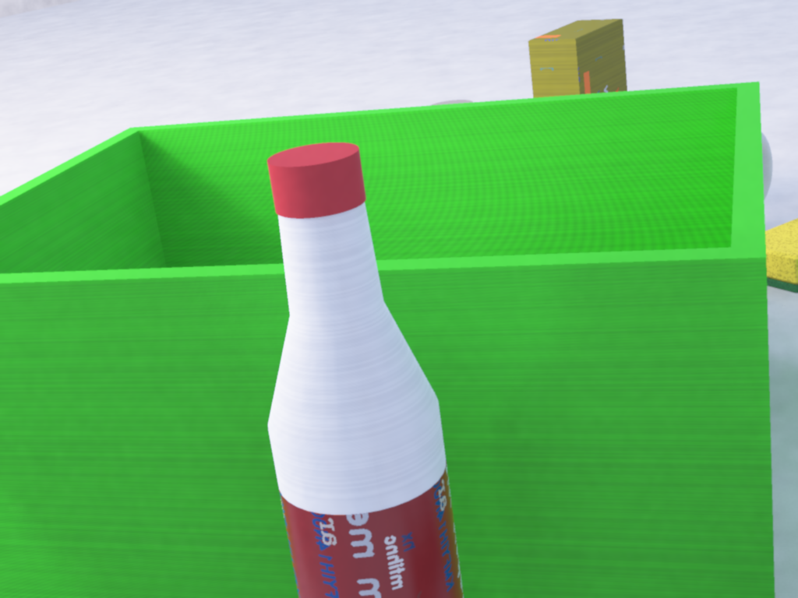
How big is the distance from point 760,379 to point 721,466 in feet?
0.127

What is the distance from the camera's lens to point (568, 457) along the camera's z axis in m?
0.477

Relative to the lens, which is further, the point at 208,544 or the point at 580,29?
the point at 580,29

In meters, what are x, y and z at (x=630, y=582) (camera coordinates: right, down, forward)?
(0.093, 0.114, 0.491)

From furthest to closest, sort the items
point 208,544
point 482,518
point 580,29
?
point 580,29, point 208,544, point 482,518

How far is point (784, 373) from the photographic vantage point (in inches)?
28.63

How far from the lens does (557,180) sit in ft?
2.415

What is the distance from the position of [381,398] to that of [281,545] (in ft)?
0.505

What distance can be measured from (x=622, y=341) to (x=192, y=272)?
0.572 feet

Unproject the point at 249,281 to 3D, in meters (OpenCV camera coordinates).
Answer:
(-0.059, -0.007, 0.485)

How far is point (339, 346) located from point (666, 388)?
0.437 ft

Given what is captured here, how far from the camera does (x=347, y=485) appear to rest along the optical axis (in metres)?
0.404

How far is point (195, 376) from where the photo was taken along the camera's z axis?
508 millimetres

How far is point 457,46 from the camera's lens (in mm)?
2038

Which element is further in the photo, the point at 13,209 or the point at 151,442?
the point at 13,209

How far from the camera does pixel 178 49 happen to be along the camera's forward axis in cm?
245.3

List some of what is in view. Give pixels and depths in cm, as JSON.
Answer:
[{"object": "bottle", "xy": [352, 403], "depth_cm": 39.9}]

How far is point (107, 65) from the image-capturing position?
92.93 inches
